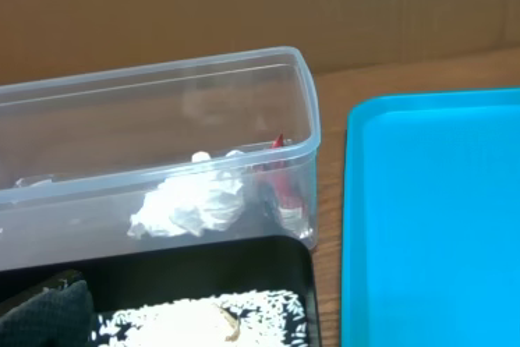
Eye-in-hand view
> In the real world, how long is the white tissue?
approximately 0.064 meters
